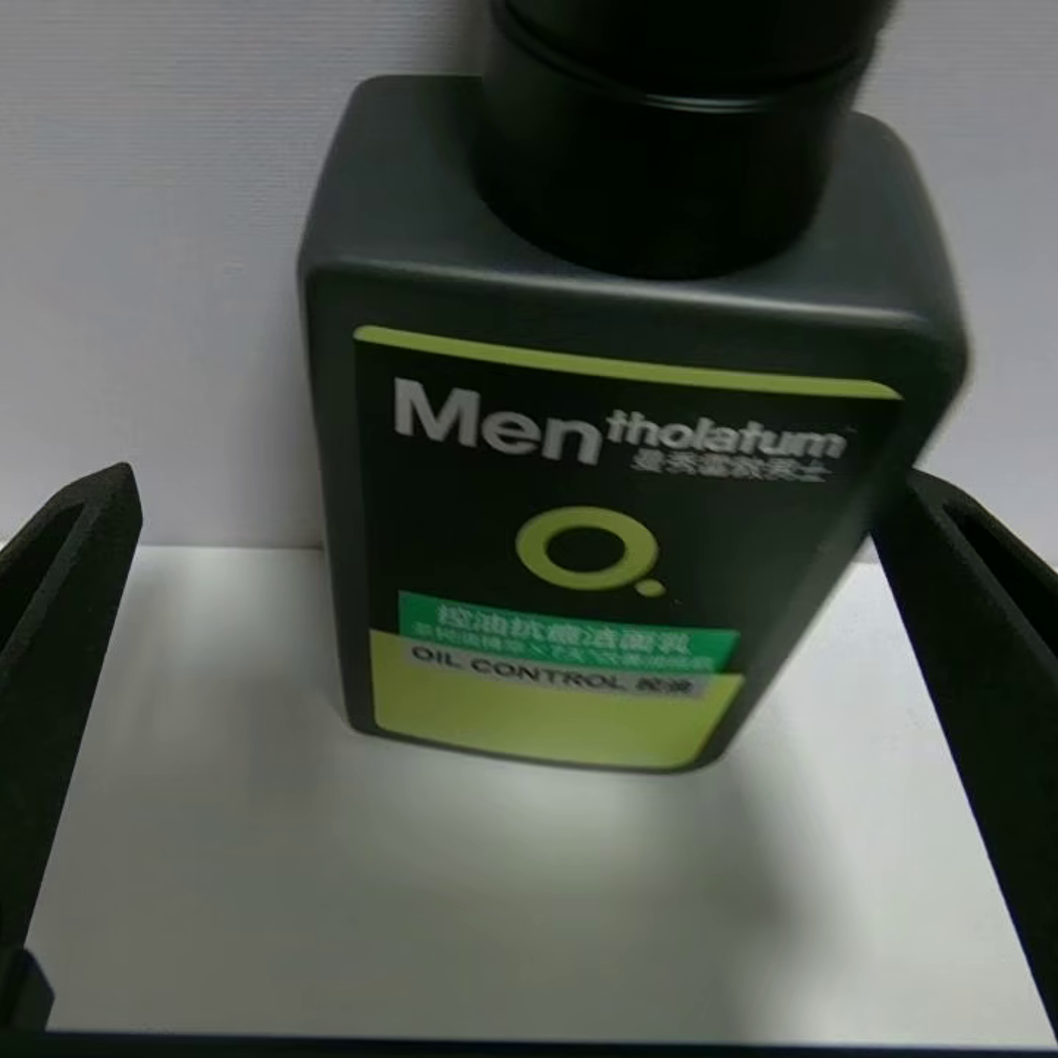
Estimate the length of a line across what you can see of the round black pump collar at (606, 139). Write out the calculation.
True size: about 3.3 cm
Opposite edges: (475, 139), (838, 139)
Size in the image = 838 - 475 = 363 px
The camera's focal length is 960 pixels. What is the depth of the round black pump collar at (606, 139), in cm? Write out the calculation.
Distance from the camera = focal length * true size / size in the image = 960 * 3.3 / 363 = 8.7 cm
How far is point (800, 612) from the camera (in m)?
0.12
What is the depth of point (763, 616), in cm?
12.0
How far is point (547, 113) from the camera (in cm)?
8.1
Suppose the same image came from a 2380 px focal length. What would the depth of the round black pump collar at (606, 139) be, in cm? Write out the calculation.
Distance from the camera = focal length * true size / size in the image = 2380 * 3.3 / 363 = 21.6 cm
